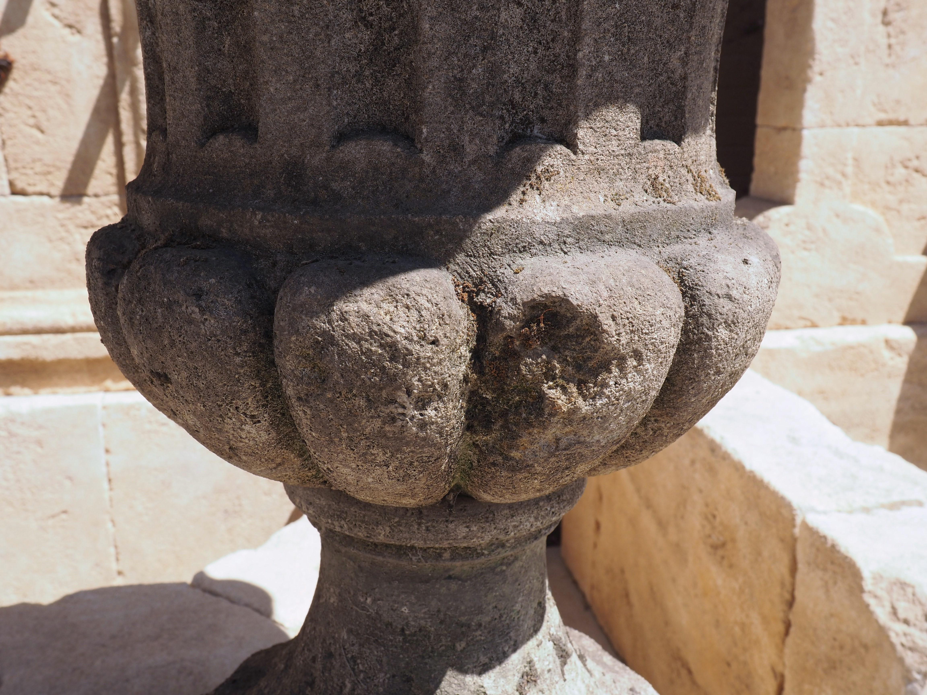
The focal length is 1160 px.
1. For a two-finger grasp, how wide is the stone lobe at 376,373, in cm? Tell me briefly.
The real-world width of the stone lobe at 376,373 is close to 11 centimetres.
2. Please tell me the depth of the stone lobe at 376,373 as seen from the camera. Use cm. Tell me briefly.
Along the camera's viewing axis, the stone lobe at 376,373 is 68 centimetres out.
